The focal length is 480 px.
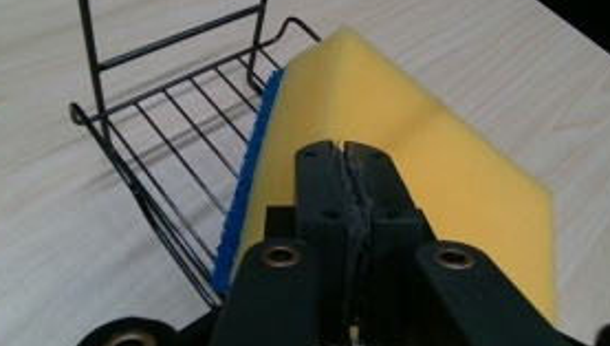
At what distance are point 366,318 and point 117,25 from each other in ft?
1.035

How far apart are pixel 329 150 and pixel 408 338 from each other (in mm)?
48

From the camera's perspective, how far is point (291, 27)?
373mm

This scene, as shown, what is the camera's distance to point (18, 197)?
9.85 inches

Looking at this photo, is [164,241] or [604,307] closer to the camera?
[164,241]

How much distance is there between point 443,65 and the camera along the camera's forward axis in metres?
0.390

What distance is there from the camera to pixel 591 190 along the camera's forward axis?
350 millimetres

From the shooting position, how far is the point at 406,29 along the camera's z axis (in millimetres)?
404

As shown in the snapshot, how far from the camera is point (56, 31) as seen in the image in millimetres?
316

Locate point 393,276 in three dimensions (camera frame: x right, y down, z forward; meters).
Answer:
(0.015, 0.017, 0.082)

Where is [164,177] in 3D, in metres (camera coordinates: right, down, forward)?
(-0.082, 0.002, 0.277)

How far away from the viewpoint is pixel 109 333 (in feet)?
0.204

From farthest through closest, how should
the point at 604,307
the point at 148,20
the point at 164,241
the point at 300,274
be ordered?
the point at 148,20 → the point at 604,307 → the point at 164,241 → the point at 300,274

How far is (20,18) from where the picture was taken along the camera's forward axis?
1.035 ft

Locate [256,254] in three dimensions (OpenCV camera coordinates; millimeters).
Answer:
(-7, 13, 74)

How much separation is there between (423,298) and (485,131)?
1.033 feet

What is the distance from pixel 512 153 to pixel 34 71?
331 millimetres

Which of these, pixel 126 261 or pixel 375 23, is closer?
pixel 126 261

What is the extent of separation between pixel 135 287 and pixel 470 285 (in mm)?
208

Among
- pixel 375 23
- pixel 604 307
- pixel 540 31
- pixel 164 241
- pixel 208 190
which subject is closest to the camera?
pixel 164 241

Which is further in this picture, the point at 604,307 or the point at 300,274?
the point at 604,307

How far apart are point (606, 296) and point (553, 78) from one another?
0.197m

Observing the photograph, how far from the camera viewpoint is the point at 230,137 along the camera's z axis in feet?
0.991
